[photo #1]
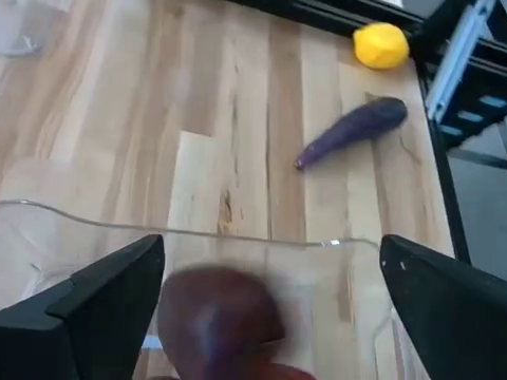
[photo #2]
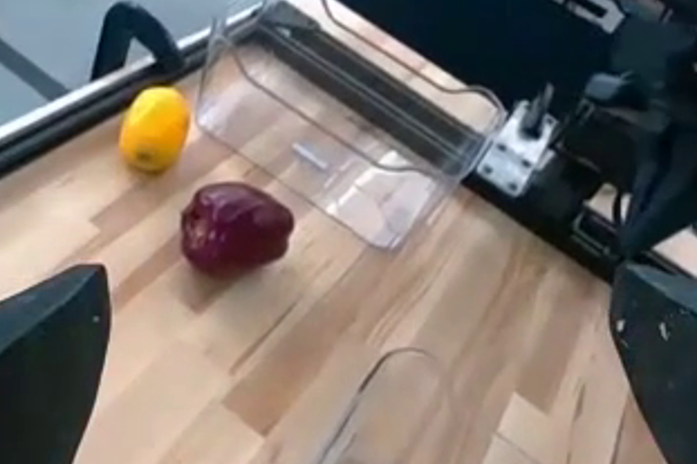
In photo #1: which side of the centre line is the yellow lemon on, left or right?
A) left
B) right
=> B)
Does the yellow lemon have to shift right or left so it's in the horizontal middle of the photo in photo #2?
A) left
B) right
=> B)
